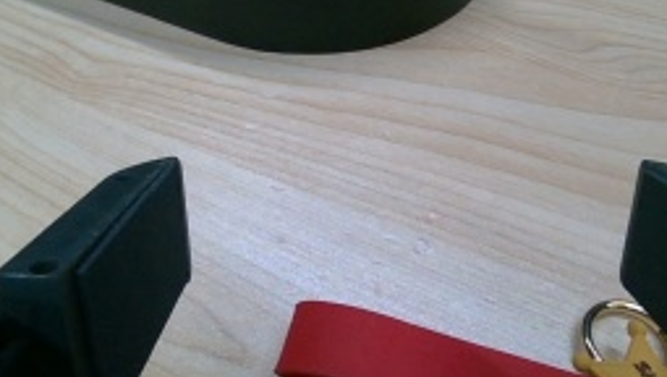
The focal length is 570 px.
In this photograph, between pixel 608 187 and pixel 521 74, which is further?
pixel 521 74

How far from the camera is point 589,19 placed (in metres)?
0.214

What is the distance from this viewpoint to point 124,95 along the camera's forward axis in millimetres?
192

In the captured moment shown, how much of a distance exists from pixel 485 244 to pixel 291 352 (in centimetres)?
6.1

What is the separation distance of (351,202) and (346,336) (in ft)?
0.158

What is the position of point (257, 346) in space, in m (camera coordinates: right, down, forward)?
(-0.018, 0.037, 0.136)

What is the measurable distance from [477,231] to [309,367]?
0.062 metres

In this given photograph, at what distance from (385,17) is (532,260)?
0.097 meters

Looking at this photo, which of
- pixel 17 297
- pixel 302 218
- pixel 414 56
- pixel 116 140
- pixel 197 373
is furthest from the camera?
pixel 414 56

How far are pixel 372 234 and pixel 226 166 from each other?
49mm

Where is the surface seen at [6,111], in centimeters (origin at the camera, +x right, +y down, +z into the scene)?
(-10.6, -2.5, 18.8)

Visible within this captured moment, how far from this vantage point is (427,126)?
17.9 centimetres

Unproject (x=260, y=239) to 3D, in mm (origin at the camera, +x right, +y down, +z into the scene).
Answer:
(-19, 14, 155)

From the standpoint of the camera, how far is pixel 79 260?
0.067m

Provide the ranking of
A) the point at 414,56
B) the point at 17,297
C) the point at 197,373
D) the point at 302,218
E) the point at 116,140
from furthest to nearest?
the point at 414,56 > the point at 116,140 > the point at 302,218 > the point at 197,373 > the point at 17,297

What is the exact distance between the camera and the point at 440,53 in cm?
20.2

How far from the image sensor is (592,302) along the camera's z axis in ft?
0.461

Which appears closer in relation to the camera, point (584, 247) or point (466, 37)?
point (584, 247)

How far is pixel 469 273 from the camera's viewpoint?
0.480 ft

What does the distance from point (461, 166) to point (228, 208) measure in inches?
2.72

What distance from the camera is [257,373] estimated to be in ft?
0.433

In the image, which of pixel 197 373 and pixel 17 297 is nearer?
pixel 17 297

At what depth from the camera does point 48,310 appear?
0.065 meters
